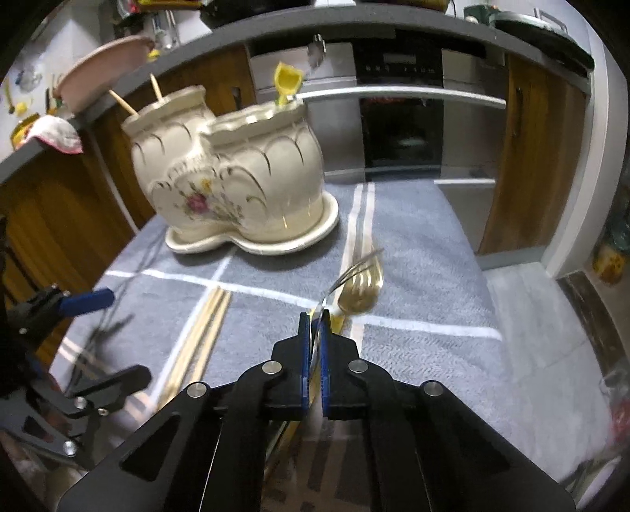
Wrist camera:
Operator: Which is closer to where the photo was taken from, the oven located at (x=398, y=130) or the surface at (x=212, y=236)?
Robot: The surface at (x=212, y=236).
Operator: depth from camera for the surface at (x=289, y=430)
Measure in cm.
Robot: Approximately 10.6 cm.
Operator: Camera-wise, the silver fork located at (x=359, y=265) or the cream two-pot ceramic holder located at (x=228, y=177), which is closer?
Robot: The cream two-pot ceramic holder.
Operator: Give me the range from the camera to the gold fork located at (x=362, y=294). Measure in cm.
Robot: Approximately 16.7 cm.
Operator: Quick sanity check: the surface at (x=331, y=357) more than 15 cm out from the camera?
Robot: Nope.
Operator: I need to know which is nearer the camera, the surface at (x=469, y=371) or the surface at (x=197, y=80).
Robot: The surface at (x=469, y=371).
